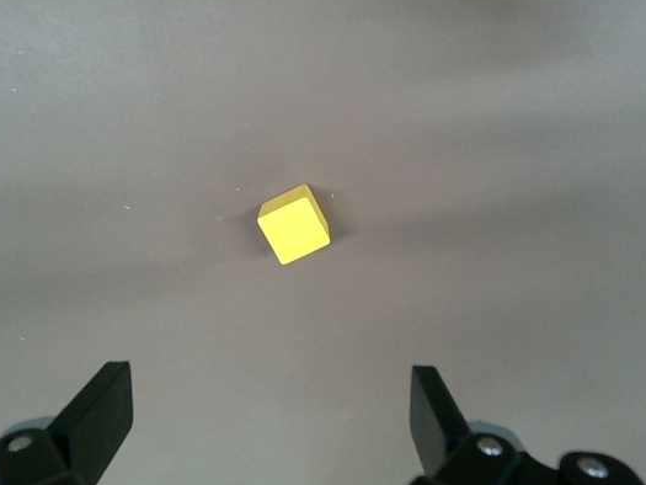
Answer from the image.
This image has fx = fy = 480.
A grasp on the yellow block requires a jaw opening of about 5.2 cm.
